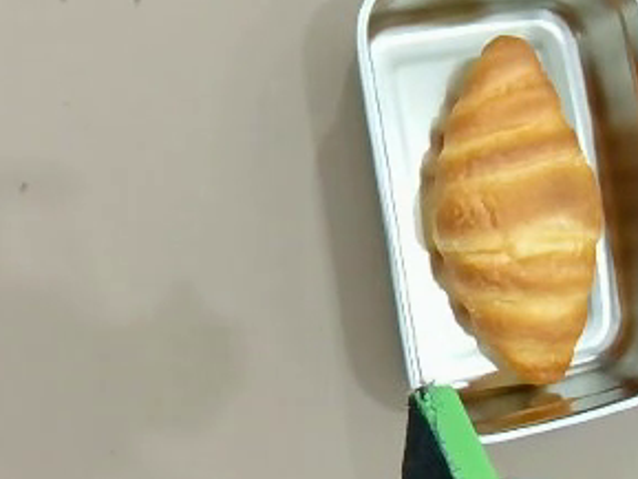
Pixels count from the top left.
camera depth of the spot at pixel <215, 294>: 13 in.
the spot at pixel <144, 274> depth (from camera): 13 in.
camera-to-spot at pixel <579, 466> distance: 14 in.
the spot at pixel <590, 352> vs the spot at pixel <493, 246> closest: The spot at pixel <493, 246>.
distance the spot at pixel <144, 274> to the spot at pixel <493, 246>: 6 in.
